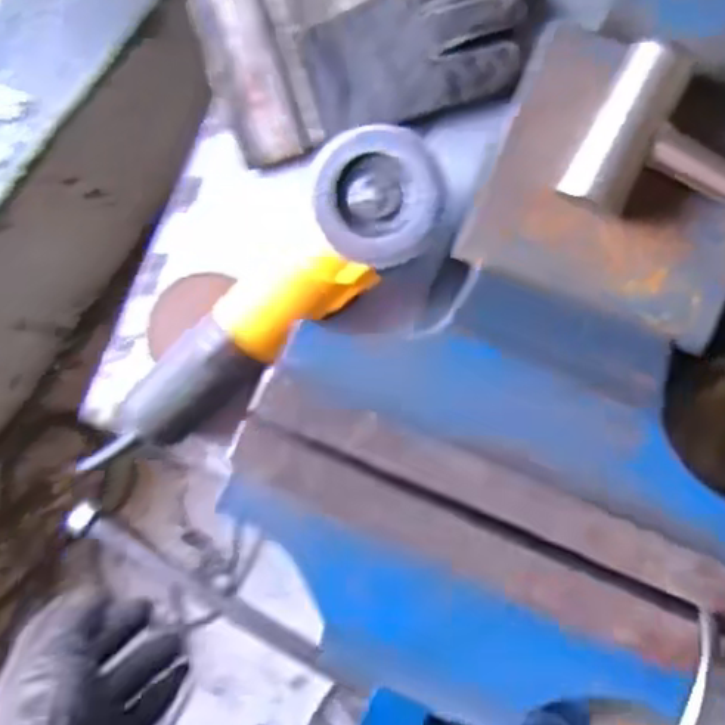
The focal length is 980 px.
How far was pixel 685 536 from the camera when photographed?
1.514ft

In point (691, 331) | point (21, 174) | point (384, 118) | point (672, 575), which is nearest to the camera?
point (672, 575)

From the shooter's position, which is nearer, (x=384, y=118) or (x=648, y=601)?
(x=648, y=601)

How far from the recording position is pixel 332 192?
650mm

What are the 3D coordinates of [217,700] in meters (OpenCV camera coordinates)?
(-0.181, 0.428, 1.317)

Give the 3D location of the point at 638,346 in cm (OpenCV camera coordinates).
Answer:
(14.3, -0.8, 49.6)

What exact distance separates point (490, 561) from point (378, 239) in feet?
0.79

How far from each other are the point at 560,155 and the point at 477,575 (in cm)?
22.6

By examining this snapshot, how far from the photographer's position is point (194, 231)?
29.77 inches

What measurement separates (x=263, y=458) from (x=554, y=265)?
0.19 m

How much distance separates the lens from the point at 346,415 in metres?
0.48

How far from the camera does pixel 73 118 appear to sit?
3.171 feet

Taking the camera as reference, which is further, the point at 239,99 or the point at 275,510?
the point at 239,99

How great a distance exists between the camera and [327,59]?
731 millimetres

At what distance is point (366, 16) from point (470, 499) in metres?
0.41

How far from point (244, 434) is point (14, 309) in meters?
0.64

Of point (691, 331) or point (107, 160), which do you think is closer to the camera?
point (691, 331)

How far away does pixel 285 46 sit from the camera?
2.406 ft

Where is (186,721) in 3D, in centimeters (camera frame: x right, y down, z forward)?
(-22.0, 45.3, 132.0)

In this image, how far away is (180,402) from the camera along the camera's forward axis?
0.71m

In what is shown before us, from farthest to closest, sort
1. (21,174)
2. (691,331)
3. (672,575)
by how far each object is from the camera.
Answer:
(21,174) → (691,331) → (672,575)

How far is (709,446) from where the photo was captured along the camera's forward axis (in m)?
0.66

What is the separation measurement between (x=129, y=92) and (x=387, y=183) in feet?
1.54
